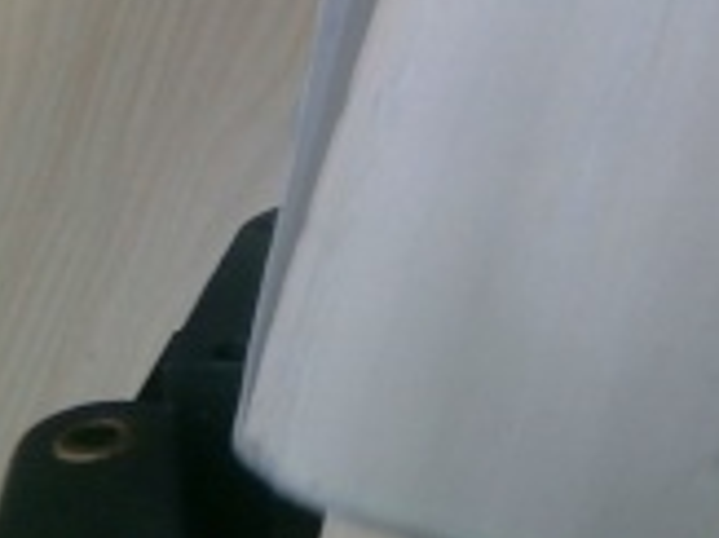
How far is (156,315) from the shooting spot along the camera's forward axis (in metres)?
0.32

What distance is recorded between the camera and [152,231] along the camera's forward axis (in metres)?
0.33

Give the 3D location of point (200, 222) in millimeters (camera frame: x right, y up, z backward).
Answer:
(-52, 16, -326)

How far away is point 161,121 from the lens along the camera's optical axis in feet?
1.11

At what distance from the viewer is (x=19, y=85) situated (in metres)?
0.35

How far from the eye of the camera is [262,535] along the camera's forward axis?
8.3 cm

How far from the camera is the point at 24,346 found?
12.53 inches

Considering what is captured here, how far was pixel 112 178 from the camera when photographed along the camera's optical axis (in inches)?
13.14

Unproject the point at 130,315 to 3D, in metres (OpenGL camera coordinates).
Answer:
(-0.073, -0.014, -0.318)

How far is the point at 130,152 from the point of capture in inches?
13.24

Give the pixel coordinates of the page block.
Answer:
(606, 125)
